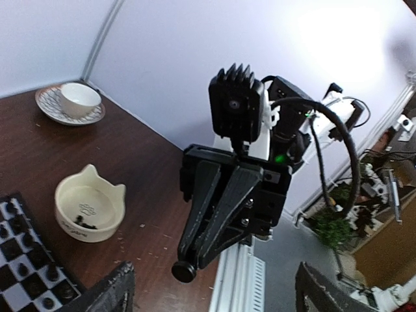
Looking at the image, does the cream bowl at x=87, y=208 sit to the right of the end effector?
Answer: No.
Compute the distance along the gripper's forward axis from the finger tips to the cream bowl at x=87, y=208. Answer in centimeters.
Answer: Approximately 21.6 centimeters.
